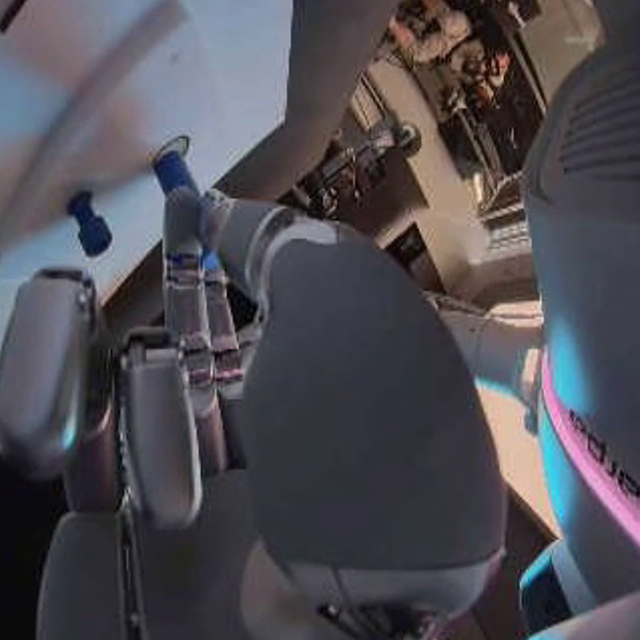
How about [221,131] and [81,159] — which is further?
[221,131]

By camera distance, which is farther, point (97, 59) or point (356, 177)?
point (356, 177)

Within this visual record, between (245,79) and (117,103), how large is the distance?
0.076m

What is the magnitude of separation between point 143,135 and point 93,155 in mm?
24

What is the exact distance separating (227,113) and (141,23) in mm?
87

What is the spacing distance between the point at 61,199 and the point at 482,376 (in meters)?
0.522

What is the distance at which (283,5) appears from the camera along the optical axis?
0.088 metres

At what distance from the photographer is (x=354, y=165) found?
140.1 cm

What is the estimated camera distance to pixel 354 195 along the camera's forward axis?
146.4 cm

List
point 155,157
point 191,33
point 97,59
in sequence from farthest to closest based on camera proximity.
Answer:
point 155,157 → point 191,33 → point 97,59

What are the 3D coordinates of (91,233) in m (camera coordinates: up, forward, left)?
(0.027, 0.079, 0.088)

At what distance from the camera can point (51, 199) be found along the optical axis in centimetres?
6.2

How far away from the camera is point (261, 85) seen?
13.5cm

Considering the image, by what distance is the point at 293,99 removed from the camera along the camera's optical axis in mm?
190

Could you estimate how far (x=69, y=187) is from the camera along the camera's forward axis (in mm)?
67

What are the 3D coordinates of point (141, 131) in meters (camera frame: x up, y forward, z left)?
(0.062, 0.083, 0.070)

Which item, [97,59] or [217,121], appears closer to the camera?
[97,59]

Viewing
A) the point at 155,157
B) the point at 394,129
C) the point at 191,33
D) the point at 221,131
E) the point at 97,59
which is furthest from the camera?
the point at 394,129

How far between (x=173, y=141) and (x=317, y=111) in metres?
0.204

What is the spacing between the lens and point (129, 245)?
155 mm

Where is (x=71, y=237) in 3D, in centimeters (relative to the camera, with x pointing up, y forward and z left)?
(3.1, 8.8, 11.5)

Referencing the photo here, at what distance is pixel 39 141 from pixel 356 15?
194mm

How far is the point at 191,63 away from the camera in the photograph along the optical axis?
3.06 inches
